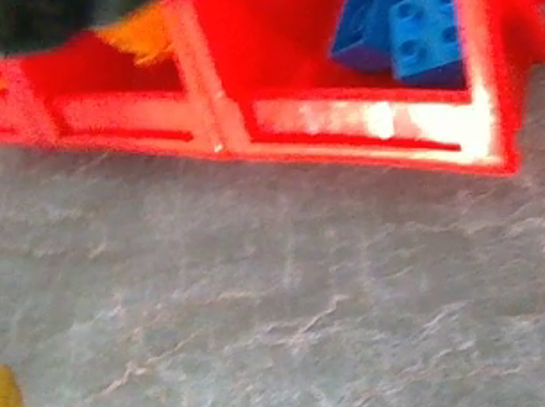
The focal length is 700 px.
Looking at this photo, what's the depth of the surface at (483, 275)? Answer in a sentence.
From the viewpoint of this photo, the surface at (483, 275) is 9.5 inches away.
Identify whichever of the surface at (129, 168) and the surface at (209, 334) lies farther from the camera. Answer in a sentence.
Measured from the camera, the farther of the surface at (129, 168) and the surface at (209, 334) is the surface at (129, 168).
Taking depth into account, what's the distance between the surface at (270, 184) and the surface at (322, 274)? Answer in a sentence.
A straight line from the surface at (270, 184) to the surface at (322, 274) would be 2.0 inches long.
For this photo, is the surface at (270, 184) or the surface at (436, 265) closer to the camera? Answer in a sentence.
Measured from the camera, the closer of the surface at (270, 184) and the surface at (436, 265) is the surface at (436, 265).
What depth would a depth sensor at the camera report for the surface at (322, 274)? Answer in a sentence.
The distance between the lens and the surface at (322, 274) is 11.1 inches.
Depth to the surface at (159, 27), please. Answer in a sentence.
In camera coordinates, the surface at (159, 27) has a depth of 13.1 inches.
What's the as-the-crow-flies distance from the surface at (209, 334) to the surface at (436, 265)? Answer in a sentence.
In the real scene, the surface at (209, 334) and the surface at (436, 265) are separated by 4.1 inches, point to point.
